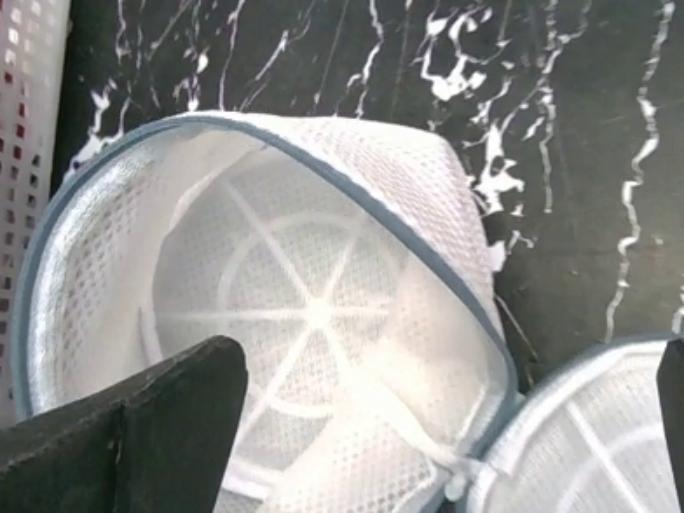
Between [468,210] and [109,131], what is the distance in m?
0.228

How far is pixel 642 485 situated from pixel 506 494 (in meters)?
0.053

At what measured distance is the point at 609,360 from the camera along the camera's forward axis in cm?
28.2

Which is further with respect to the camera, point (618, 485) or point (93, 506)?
point (618, 485)

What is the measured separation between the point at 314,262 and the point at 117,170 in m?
0.132

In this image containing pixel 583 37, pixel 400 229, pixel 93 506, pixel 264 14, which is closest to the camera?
pixel 93 506

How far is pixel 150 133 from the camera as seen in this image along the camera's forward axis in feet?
0.748

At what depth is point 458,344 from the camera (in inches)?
10.96

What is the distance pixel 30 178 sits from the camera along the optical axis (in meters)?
0.409

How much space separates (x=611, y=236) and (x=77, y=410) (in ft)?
0.788

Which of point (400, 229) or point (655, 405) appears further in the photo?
point (655, 405)

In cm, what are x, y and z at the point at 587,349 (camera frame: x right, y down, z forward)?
(9.9, 3.8, 29.5)

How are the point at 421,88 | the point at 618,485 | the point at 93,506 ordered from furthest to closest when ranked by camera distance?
the point at 421,88 > the point at 618,485 > the point at 93,506

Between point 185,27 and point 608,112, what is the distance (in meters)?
0.222

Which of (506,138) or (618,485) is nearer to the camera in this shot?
(618,485)

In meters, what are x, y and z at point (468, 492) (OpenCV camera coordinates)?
(0.049, 0.092, 0.290)

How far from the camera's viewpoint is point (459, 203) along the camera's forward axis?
0.859ft

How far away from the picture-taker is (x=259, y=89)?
1.259ft

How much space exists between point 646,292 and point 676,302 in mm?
12

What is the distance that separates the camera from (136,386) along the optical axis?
0.387 ft

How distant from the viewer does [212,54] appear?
39.9 centimetres

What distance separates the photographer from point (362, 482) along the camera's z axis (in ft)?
0.944

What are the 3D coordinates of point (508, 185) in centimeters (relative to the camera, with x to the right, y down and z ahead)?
(7.2, -3.1, 32.1)
